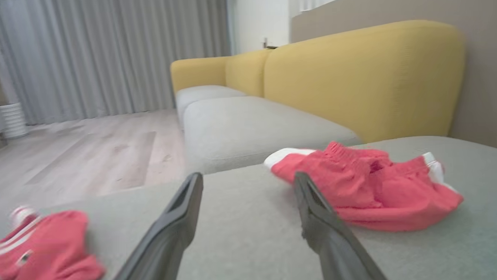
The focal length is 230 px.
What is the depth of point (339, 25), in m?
1.29
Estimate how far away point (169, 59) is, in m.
3.26
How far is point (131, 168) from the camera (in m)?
1.45
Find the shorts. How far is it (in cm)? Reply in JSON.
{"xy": [369, 198], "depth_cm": 26.0}
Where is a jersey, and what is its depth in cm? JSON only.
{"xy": [25, 259], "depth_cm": 20.7}
